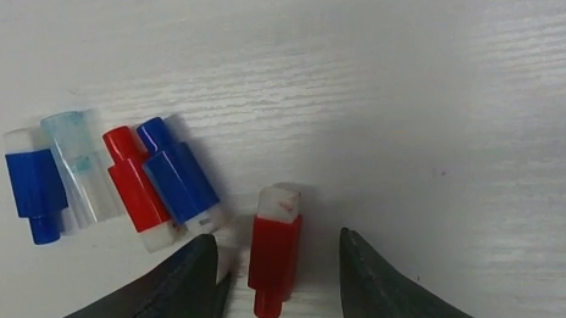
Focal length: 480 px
Prompt: Tell the distance of the fingers tips to the blue pen cap seen at <38, 187>. [m] Just the number.
Response: 0.085

